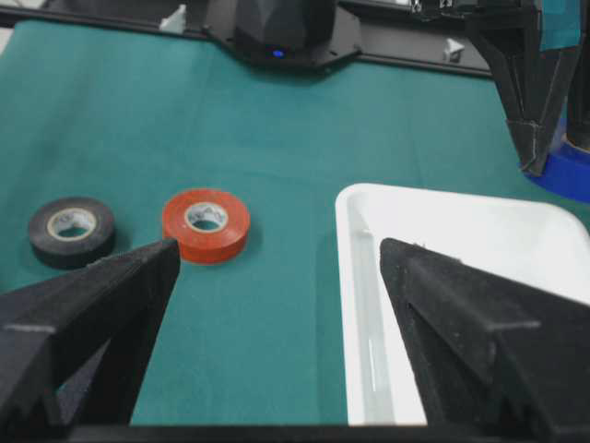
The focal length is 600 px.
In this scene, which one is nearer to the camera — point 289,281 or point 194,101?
point 289,281

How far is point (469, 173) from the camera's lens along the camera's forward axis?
0.629m

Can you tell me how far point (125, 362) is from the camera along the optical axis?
0.124 metres

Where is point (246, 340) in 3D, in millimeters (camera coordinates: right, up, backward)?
(-34, -80, -437)

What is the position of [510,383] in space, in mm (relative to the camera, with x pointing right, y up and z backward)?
(30, -21, -84)

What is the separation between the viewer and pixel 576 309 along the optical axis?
9.5 cm

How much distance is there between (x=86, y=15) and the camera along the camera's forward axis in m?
0.743

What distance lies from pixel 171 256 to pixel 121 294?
3.4 cm

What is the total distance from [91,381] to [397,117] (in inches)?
24.01

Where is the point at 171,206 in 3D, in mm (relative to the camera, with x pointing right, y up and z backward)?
(-101, 20, -501)

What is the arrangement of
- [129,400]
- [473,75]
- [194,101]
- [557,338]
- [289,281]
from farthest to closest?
1. [473,75]
2. [194,101]
3. [289,281]
4. [129,400]
5. [557,338]

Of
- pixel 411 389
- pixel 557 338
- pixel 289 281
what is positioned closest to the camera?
pixel 557 338

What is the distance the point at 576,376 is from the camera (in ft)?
0.258

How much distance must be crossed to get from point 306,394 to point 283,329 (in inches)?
2.20

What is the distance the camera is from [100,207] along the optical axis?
491mm

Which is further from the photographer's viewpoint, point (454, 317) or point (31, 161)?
point (31, 161)

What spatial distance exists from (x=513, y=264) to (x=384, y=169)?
0.519 ft

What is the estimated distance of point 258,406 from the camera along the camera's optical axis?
15.75 inches

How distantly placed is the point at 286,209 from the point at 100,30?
372mm

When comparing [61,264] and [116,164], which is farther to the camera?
[116,164]

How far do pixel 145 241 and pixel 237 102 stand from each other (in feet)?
0.765

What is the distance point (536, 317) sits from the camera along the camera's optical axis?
3.62 inches

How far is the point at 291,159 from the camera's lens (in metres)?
0.603
